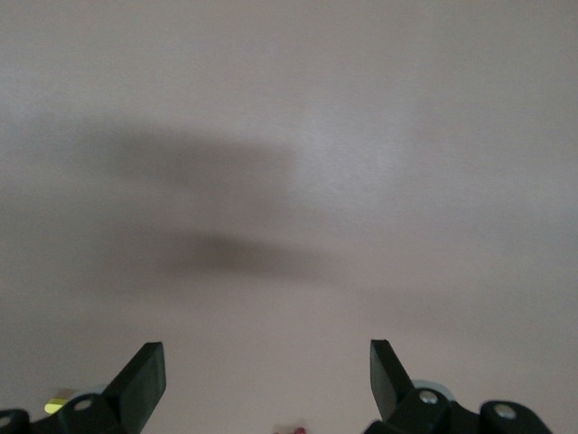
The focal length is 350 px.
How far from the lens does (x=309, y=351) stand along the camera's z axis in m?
0.31

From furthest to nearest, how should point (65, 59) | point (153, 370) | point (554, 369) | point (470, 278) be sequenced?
point (554, 369) → point (470, 278) → point (65, 59) → point (153, 370)

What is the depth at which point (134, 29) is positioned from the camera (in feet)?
0.83

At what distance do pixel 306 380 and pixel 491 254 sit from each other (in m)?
0.20

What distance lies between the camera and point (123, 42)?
0.837 feet

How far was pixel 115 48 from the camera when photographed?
255mm

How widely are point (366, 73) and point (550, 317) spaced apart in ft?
0.90

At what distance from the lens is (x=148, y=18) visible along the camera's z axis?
254 mm

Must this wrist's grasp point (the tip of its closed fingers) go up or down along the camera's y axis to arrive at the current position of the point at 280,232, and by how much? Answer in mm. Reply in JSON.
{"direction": "up", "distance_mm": 48}

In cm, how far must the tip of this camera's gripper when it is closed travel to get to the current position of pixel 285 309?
13.7

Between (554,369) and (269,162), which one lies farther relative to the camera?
(554,369)

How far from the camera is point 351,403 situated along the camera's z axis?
0.32m

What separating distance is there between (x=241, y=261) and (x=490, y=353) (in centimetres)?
24.3

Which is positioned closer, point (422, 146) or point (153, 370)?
point (153, 370)

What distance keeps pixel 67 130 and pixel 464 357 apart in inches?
15.19

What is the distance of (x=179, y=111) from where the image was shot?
26.6 centimetres

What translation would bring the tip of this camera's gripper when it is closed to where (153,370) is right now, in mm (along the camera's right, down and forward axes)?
(-43, 0, -28)

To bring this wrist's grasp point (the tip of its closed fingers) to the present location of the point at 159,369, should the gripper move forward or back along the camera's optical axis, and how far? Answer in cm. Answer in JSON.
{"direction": "back", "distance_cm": 2.1}

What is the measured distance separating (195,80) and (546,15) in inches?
10.97

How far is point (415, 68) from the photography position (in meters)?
0.27

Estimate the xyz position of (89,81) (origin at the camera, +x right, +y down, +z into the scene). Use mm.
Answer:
(-150, -102, 258)

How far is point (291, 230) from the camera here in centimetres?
28.8

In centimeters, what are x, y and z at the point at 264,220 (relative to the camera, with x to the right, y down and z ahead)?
(-2.2, 0.1, 28.5)

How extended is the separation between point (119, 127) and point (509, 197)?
322 mm

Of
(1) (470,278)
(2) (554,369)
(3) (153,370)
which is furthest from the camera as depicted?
(2) (554,369)

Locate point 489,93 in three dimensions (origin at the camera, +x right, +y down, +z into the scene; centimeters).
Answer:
(16.0, -10.0, 27.9)

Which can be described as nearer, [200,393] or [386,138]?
[386,138]
